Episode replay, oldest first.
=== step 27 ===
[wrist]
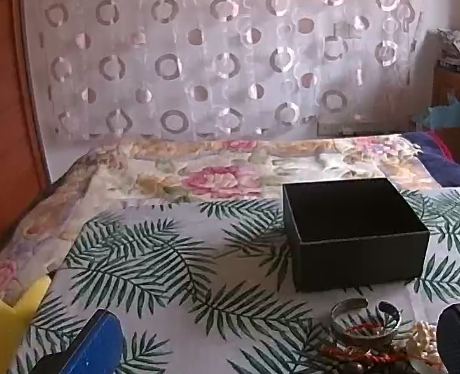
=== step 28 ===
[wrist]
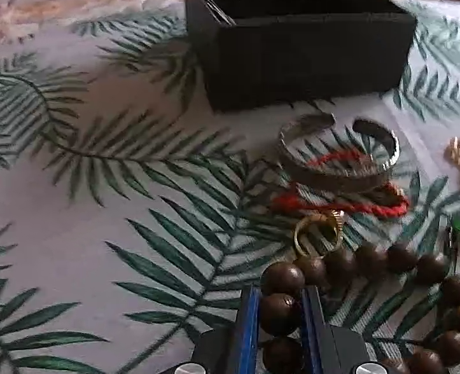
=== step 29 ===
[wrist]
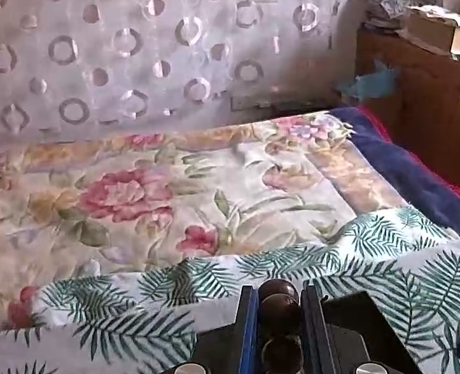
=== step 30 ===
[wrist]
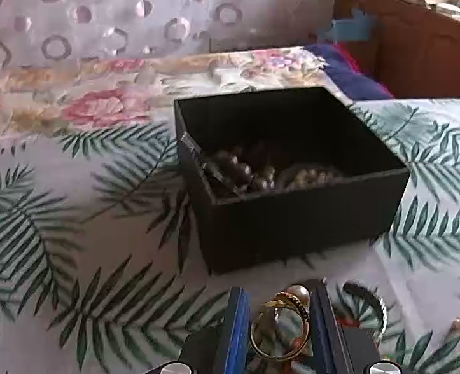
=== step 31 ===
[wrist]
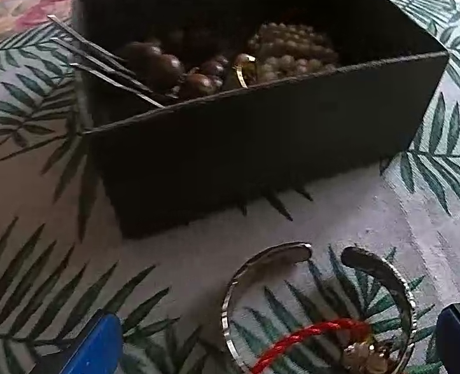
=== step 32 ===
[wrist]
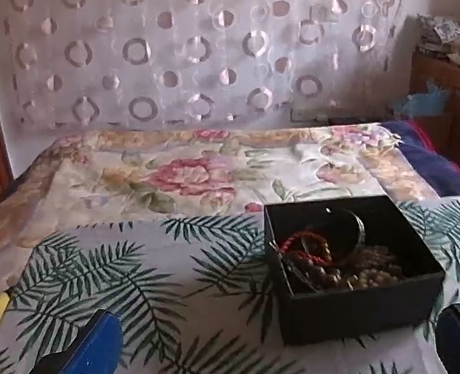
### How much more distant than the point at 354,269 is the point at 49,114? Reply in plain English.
Close to 172 cm.

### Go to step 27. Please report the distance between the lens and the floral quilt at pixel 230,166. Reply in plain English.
Somewhere near 140 cm.

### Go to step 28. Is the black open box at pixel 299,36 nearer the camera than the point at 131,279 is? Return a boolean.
false

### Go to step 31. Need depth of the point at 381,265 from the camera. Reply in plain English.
12 cm from the camera.

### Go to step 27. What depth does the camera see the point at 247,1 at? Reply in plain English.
Its depth is about 197 cm.

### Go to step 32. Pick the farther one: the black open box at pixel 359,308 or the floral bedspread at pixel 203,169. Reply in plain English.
I'd go with the floral bedspread.

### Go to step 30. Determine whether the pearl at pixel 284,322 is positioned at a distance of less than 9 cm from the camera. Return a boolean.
false

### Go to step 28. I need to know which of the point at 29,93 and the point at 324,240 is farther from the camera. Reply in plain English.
The point at 29,93, it's more distant.

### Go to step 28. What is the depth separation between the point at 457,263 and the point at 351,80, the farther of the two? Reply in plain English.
By about 8 cm.

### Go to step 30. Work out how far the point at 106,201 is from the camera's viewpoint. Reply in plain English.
Roughly 29 cm.

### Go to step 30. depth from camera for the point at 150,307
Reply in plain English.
Somewhere near 21 cm.

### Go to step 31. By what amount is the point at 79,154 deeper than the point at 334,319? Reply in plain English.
5 cm.

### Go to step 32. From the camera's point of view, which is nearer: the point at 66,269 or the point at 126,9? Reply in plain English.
The point at 66,269 is nearer.

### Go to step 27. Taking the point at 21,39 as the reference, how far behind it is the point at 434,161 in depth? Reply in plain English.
Looks like 17 cm.

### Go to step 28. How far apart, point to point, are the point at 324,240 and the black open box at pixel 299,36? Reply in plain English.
Close to 11 cm.

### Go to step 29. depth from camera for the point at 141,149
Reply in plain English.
Its depth is about 128 cm.

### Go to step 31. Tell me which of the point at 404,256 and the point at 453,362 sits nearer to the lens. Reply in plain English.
Going with the point at 453,362.

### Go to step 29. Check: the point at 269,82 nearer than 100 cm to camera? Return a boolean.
false

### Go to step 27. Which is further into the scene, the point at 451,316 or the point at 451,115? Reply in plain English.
It's the point at 451,115.

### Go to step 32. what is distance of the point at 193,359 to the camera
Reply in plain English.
I'd say 28 cm.

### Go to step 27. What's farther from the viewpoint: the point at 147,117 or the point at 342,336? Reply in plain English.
The point at 147,117 is more distant.

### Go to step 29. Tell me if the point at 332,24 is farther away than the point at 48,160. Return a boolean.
true

